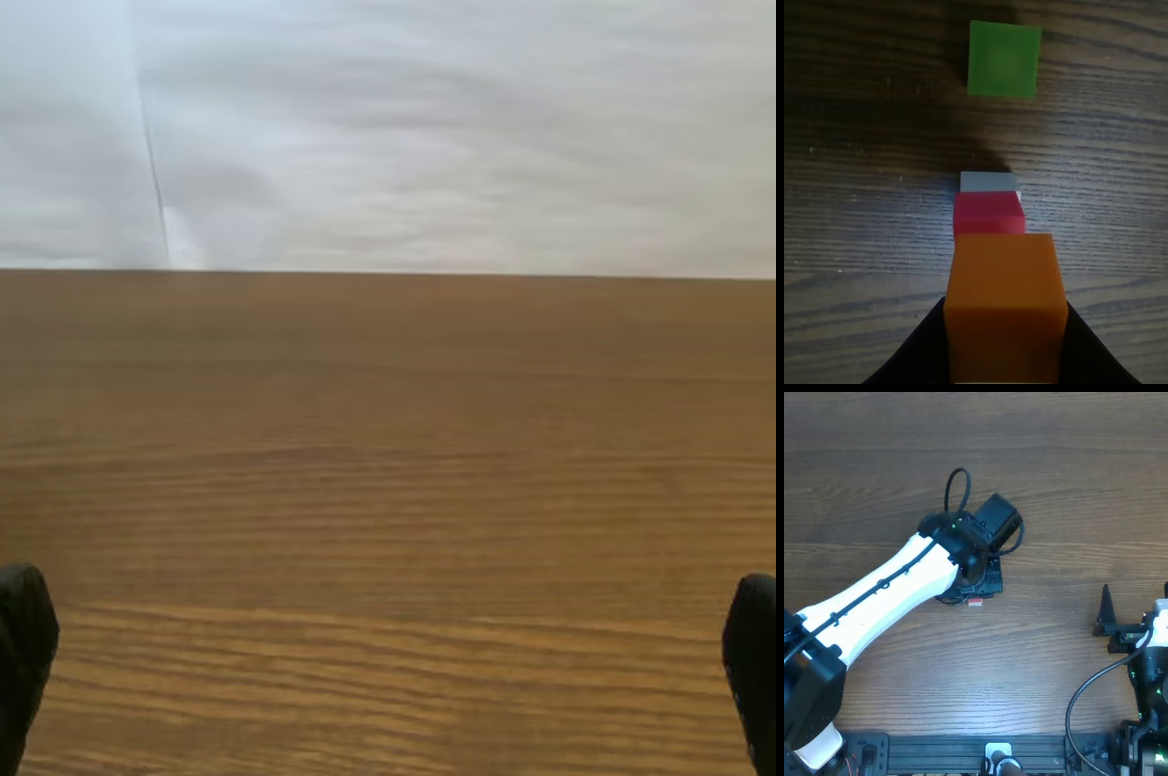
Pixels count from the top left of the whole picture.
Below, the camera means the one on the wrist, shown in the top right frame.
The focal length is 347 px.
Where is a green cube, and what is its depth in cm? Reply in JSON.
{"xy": [1004, 58], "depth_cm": 12.7}
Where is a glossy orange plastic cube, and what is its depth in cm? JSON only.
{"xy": [1006, 304], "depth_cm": 7.4}
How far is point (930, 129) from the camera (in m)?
0.159
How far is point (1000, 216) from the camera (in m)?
0.117
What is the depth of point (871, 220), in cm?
17.1
